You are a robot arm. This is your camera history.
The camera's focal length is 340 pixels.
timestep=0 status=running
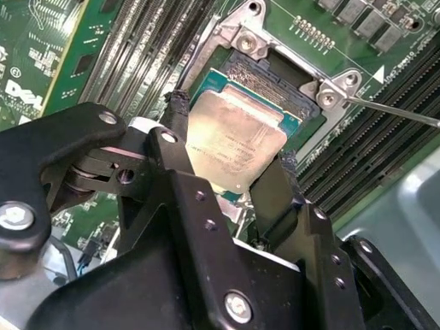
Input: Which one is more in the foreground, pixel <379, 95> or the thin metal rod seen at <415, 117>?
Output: the thin metal rod seen at <415, 117>
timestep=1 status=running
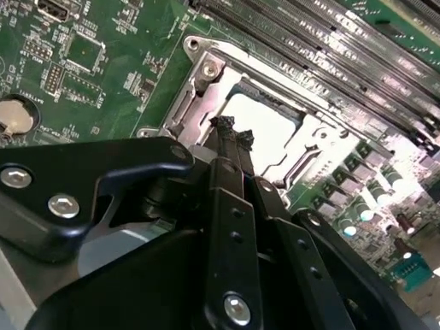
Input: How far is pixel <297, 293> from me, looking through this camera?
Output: about 78 mm
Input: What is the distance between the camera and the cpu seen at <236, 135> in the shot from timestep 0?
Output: about 143 mm
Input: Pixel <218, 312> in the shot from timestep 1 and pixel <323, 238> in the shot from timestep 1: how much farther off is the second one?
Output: about 50 mm
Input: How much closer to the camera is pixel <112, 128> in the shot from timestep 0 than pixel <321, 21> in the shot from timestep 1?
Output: 56 mm
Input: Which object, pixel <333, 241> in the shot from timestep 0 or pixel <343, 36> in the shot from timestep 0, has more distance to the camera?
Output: pixel <343, 36> in the shot from timestep 0
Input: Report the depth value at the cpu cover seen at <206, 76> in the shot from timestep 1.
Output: about 164 mm
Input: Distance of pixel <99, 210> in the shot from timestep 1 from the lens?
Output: about 91 mm
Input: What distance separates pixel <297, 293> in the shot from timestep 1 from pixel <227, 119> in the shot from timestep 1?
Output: about 103 mm
